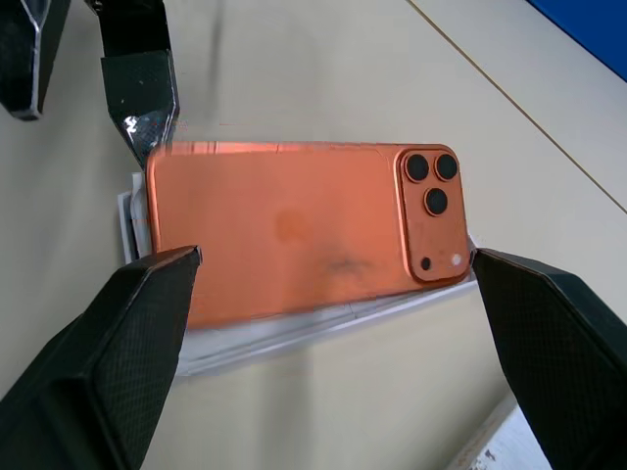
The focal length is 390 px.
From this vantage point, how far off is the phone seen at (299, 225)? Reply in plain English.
From the lens, the phone seen at (299, 225) is about 15 cm away.
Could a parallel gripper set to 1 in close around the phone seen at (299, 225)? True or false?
false
